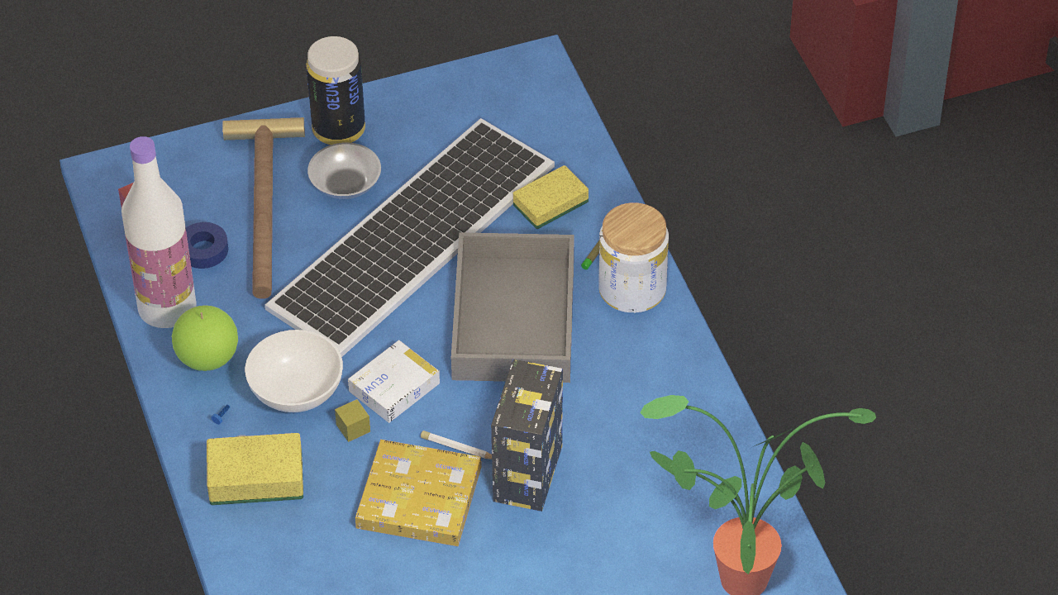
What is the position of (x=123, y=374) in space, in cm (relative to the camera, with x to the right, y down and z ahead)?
(-66.1, 12.6, 468.2)

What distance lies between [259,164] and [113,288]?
269mm

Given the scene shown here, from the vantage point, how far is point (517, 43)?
16.992ft

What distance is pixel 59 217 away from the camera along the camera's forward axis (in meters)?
4.908

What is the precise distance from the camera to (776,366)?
4.685 m

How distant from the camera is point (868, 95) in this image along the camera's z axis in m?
4.994

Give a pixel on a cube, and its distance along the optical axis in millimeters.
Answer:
(352, 420), 3567 millimeters

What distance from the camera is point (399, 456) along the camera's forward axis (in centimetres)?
354.0

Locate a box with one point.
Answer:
(418, 492)

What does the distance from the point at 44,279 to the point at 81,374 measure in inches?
8.74

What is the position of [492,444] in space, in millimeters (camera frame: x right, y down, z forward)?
(-44, 175, 3435)

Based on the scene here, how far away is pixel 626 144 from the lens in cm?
501.4

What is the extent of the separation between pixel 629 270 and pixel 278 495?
53.1 cm

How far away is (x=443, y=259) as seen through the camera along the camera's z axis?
3.765 meters

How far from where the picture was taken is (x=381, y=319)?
12.162 feet

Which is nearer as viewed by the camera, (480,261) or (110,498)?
(480,261)

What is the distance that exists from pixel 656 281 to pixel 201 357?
0.588 meters

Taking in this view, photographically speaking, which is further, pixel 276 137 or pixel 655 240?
pixel 276 137

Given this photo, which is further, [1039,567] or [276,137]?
[1039,567]
